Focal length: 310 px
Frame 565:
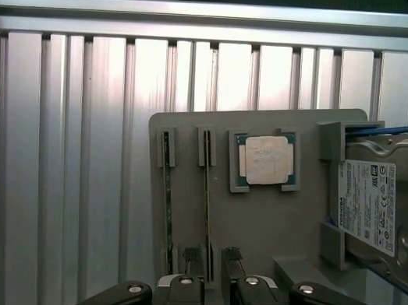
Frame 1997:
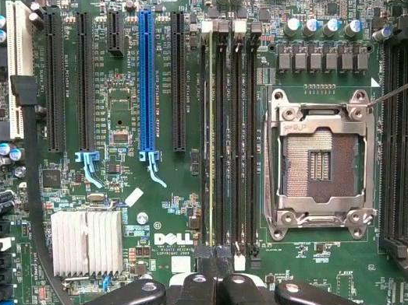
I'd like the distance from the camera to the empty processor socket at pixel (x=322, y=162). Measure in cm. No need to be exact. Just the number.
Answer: 21
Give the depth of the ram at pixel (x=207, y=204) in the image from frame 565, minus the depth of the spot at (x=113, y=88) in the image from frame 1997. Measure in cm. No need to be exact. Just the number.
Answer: 7
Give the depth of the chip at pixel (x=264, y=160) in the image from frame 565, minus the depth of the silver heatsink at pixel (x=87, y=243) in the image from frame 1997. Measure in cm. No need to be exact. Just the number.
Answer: 8
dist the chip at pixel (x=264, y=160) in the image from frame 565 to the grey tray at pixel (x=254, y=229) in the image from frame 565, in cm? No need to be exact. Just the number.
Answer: 7
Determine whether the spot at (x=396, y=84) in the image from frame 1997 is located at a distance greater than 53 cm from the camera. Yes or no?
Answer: no
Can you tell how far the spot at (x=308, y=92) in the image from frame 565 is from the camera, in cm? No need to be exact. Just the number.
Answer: 30
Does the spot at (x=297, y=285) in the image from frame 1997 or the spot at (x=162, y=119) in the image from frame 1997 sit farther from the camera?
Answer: spot at (x=162, y=119) in the image from frame 1997
